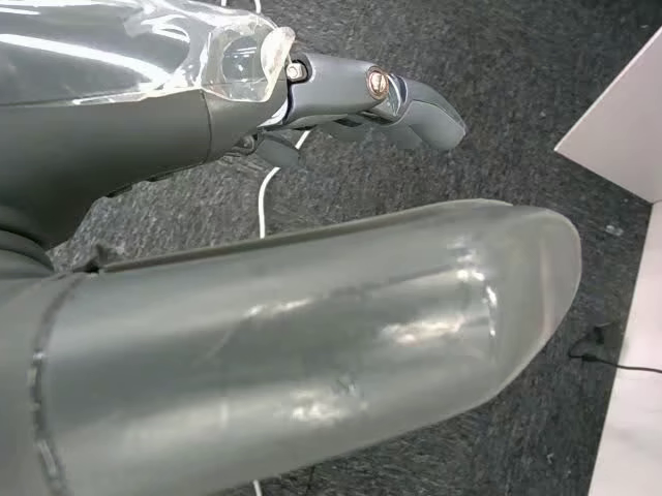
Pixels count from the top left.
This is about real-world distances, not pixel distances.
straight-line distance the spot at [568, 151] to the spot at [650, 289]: 34.7 cm
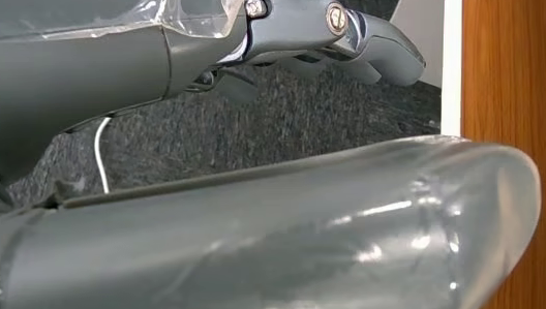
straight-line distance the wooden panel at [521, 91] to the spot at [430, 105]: 91.5 cm
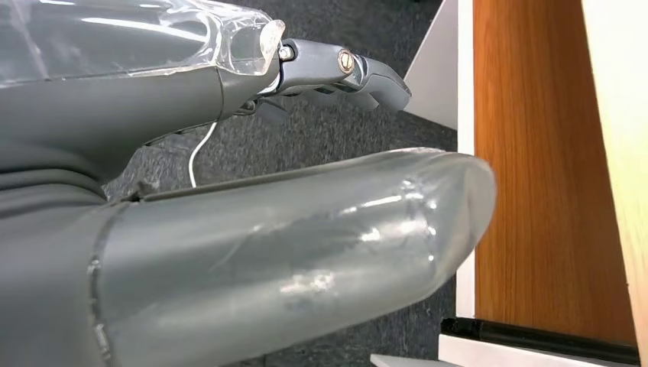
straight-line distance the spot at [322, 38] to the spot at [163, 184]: 68.1 cm
